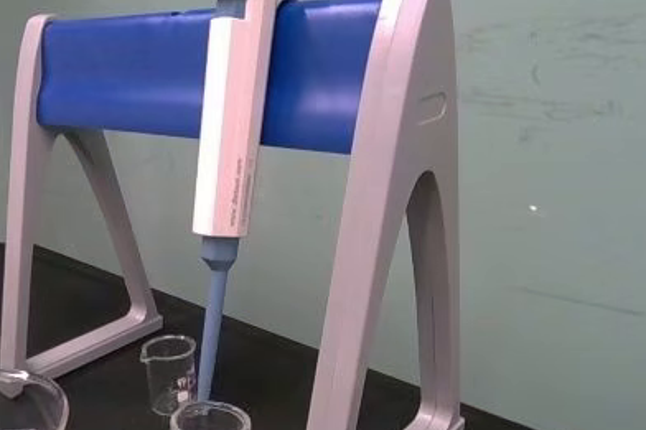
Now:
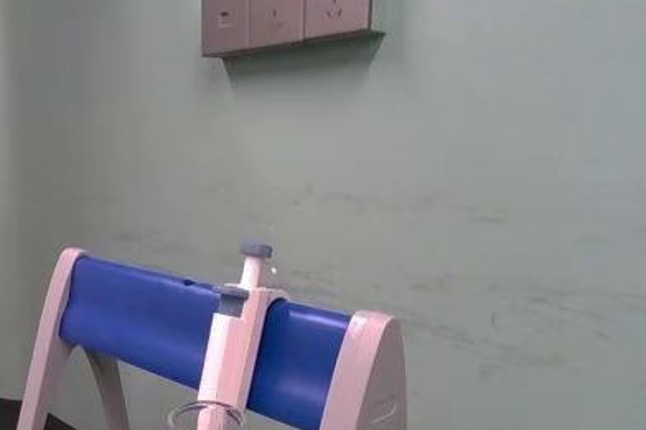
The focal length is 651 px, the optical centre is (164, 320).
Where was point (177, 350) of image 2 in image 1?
[171, 98]
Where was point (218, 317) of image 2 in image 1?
[216, 22]
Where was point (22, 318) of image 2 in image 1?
hidden
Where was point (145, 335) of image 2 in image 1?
[133, 91]
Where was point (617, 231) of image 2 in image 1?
out of view
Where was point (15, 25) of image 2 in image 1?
out of view
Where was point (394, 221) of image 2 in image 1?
out of view
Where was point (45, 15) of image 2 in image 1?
out of view
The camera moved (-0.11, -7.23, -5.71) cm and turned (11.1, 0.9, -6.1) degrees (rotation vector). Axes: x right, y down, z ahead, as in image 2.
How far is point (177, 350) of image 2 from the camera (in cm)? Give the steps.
Same point in image 1: (171, 98)
Lens distortion: small
With the camera's turn undone = (171, 98) rotated by (-11.1, -0.9, 6.1) degrees = (177, 233)
Parallax in y = 233 - 350 = -117 px
Pixels from centre = 233 - 320 = -87 px
Depth = (focal length * move down - pixels from centre * move ahead) / parallax = (651 * (-7.23) - (-87) * (-5.71)) / (-117) = (-4706.73 - 496.77) / (-117) = -5203.5 / (-117) = 44.5 cm
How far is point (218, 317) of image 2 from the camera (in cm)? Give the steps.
Same point in image 1: (216, 22)
Lens distortion: small
With the camera's turn undone = (216, 22) rotated by (-11.1, -0.9, 6.1) degrees = (226, 170)
Parallax in y = 170 - 317 = -147 px
Pixels from centre = 170 - 320 = -150 px
Depth = (focal length * move down - pixels from centre * move ahead) / parallax = (651 * (-7.23) - (-150) * (-5.71)) / (-147) = (-4706.73 - 856.5) / (-147) = -5563.23 / (-147) = 37.8 cm
